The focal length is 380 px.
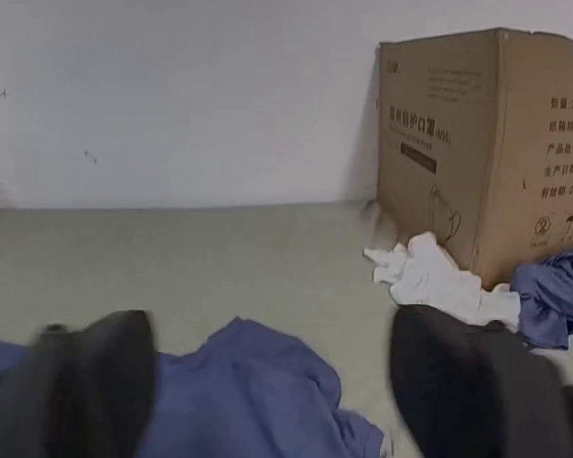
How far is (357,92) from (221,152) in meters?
0.459

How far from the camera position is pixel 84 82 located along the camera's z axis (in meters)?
1.006

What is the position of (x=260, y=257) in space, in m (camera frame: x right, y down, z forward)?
(-0.058, 0.067, 0.875)

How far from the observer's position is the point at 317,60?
1.049 meters

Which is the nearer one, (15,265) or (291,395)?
(291,395)

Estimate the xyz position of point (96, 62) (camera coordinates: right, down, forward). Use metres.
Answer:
(-0.586, -0.484, 0.986)

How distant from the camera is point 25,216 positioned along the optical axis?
1.055 meters

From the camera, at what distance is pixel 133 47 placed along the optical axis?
3.217 ft

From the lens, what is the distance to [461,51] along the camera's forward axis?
612 millimetres

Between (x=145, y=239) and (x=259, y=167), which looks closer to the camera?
(x=145, y=239)

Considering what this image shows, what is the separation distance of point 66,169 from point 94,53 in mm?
395

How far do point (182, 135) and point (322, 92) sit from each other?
1.474ft

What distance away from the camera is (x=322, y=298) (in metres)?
0.722

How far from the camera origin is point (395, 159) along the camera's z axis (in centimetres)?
104.0

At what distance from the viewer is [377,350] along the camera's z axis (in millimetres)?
584

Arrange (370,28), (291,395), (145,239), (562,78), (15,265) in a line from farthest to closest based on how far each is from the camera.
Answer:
(370,28) > (145,239) > (15,265) > (562,78) > (291,395)

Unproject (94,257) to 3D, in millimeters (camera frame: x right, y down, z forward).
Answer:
(-456, 86, 849)

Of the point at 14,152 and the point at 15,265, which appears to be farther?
the point at 14,152

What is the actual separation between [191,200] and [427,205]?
71.4 cm

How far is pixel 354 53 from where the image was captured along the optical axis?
1.049 m

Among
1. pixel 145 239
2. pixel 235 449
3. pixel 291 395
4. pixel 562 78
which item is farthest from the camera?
pixel 145 239

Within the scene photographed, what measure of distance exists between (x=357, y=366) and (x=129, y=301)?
435 millimetres

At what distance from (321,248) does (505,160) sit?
470 mm
